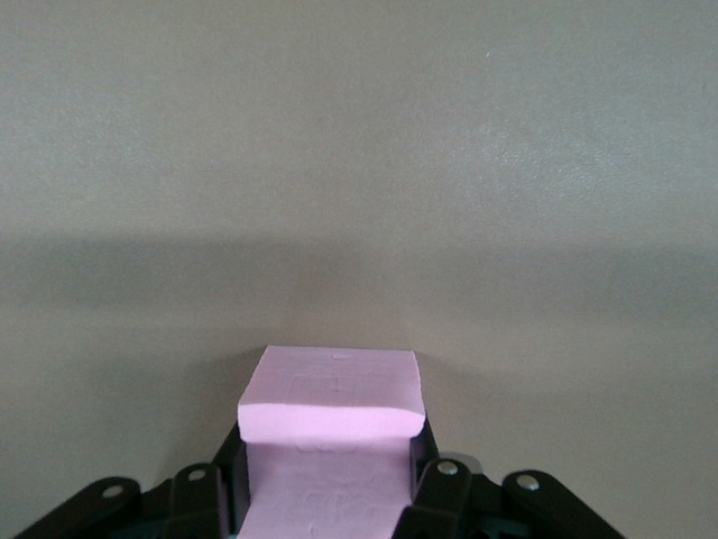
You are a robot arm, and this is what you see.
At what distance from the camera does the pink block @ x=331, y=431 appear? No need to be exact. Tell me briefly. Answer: The distance from the camera to the pink block @ x=331, y=431 is 127 mm.
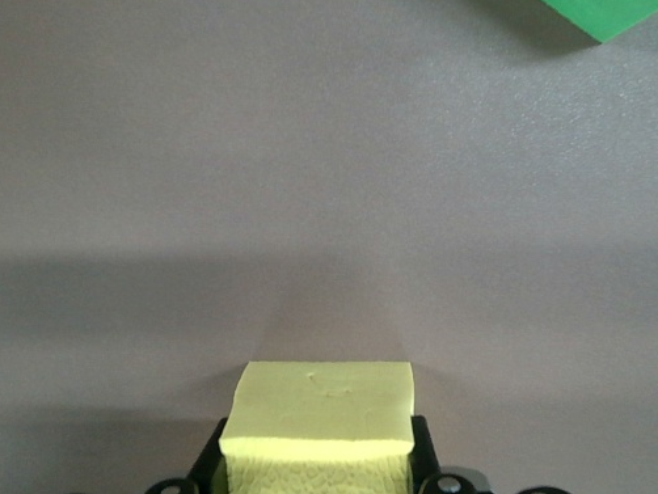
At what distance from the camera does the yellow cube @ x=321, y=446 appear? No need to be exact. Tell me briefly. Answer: The distance from the camera to the yellow cube @ x=321, y=446 is 127 mm.
